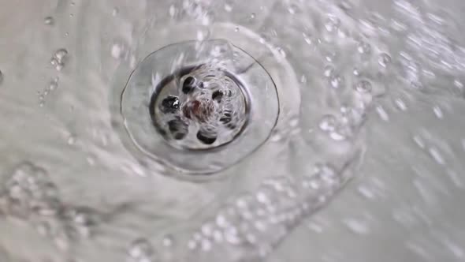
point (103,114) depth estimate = 32cm
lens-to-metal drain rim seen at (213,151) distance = 32cm
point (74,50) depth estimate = 32cm
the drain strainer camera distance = 33cm
